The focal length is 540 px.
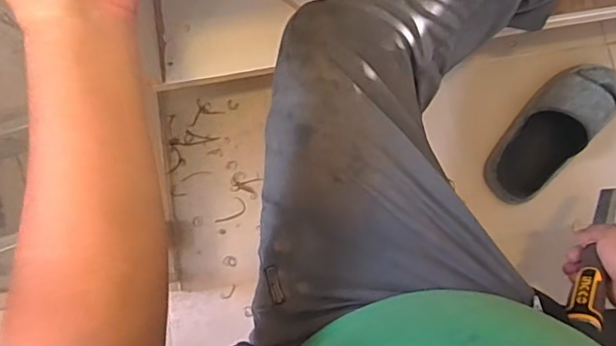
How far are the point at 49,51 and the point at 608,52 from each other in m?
0.881

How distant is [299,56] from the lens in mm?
528

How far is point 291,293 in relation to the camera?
1.634 feet

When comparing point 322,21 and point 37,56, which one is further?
point 322,21

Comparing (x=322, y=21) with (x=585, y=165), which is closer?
(x=322, y=21)

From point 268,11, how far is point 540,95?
44.6 centimetres

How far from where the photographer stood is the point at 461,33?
23.57 inches

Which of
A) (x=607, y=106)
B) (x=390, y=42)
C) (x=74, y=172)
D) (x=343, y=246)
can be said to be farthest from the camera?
(x=607, y=106)

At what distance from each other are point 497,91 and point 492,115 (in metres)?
0.042

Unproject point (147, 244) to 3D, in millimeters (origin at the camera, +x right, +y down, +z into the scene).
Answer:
(-106, 48, 378)

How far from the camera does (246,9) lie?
2.624 feet

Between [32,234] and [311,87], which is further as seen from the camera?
[311,87]

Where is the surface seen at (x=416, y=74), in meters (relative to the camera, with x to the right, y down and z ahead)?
(0.121, -0.110, 0.585)

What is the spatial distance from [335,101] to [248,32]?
32.5 cm

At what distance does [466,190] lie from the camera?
2.918 feet

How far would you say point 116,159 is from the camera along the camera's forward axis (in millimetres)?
352

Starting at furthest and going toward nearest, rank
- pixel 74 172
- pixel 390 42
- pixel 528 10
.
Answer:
pixel 528 10, pixel 390 42, pixel 74 172

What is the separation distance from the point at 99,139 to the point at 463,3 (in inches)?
16.77

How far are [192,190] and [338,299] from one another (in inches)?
19.09

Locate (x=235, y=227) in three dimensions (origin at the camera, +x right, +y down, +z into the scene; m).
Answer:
(-0.115, 0.089, 0.893)

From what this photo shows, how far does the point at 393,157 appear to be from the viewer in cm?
51.4

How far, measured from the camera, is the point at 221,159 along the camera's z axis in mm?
916

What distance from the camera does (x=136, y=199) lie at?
14.43 inches
